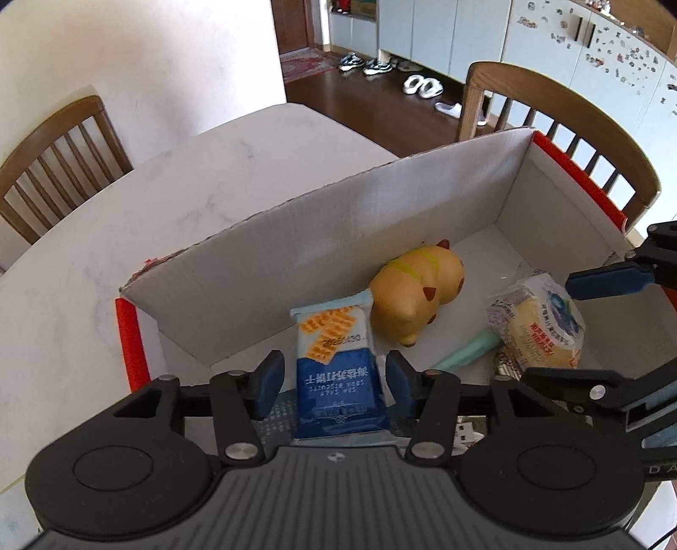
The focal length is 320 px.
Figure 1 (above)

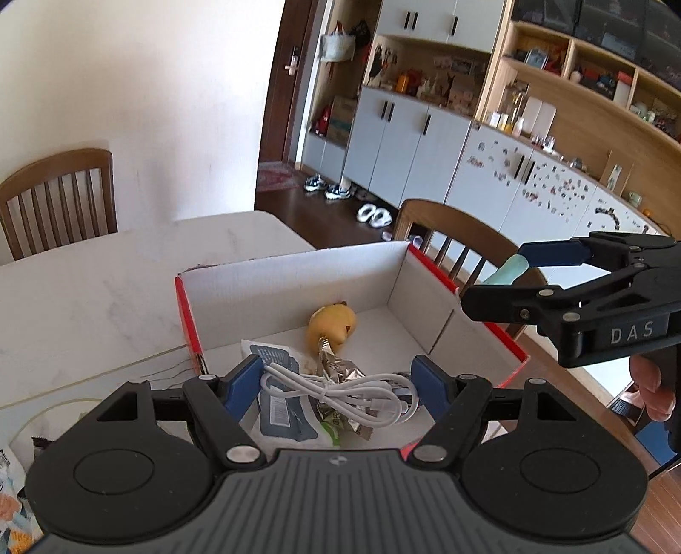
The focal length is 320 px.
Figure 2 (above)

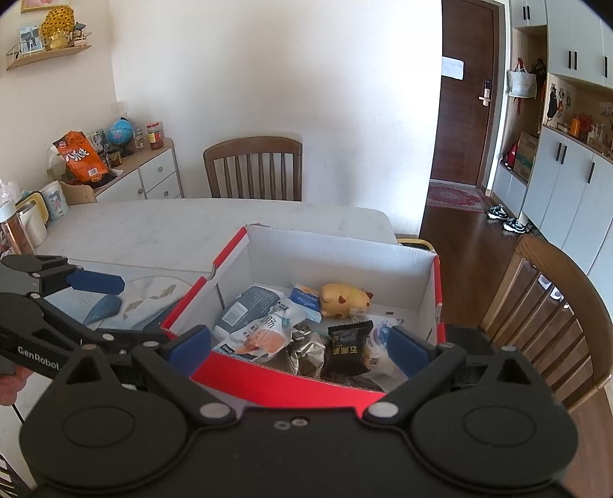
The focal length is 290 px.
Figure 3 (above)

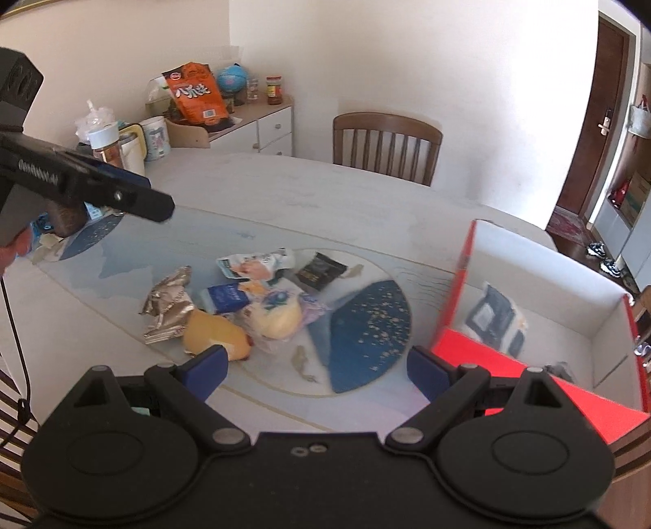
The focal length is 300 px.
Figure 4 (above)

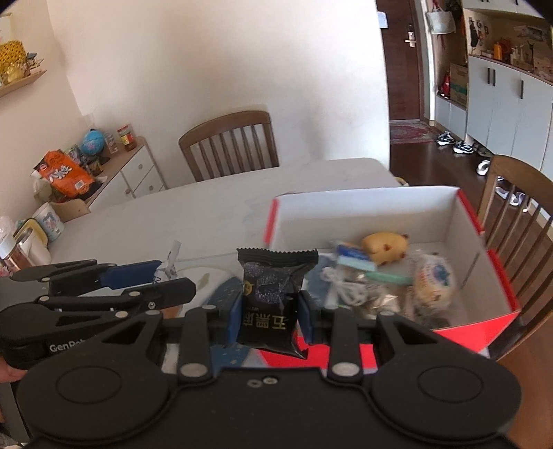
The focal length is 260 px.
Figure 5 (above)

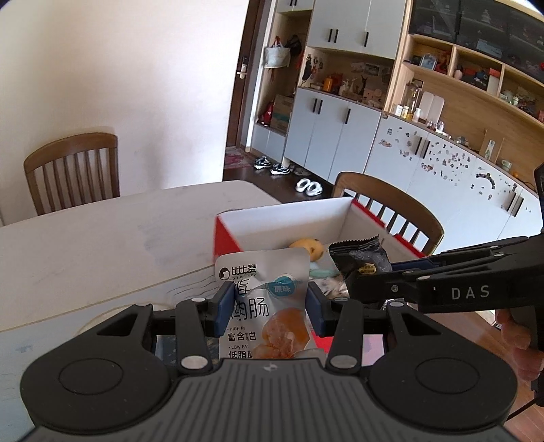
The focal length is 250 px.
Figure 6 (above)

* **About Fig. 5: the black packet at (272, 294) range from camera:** 13.1 centimeters
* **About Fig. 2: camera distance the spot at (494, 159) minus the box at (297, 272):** 127.4 centimeters
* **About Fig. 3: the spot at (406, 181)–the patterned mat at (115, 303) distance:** 128.3 centimeters
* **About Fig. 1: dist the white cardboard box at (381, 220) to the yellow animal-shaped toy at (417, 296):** 5.0 centimeters
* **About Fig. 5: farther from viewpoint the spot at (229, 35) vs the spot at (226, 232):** The spot at (229, 35)
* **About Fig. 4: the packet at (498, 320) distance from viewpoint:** 32.3 centimeters
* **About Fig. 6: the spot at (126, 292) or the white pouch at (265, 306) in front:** The white pouch at (265, 306)
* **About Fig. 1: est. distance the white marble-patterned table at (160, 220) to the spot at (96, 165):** 78.9 centimeters
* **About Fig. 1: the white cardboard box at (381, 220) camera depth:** 18.1 centimeters
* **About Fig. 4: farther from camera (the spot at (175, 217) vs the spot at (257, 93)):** The spot at (257, 93)
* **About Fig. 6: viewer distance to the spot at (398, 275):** 14.8 centimeters
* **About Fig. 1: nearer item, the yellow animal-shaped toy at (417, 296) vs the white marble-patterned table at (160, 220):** The yellow animal-shaped toy
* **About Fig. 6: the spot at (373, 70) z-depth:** 200.5 centimeters
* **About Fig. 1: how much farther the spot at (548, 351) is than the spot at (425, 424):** 8.7 centimeters
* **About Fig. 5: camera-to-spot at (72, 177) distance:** 74.8 centimeters
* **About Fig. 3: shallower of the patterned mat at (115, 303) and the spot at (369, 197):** The patterned mat at (115, 303)
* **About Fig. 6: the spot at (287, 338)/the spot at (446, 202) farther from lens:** The spot at (446, 202)
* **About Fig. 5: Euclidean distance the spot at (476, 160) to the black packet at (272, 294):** 270.2 centimeters
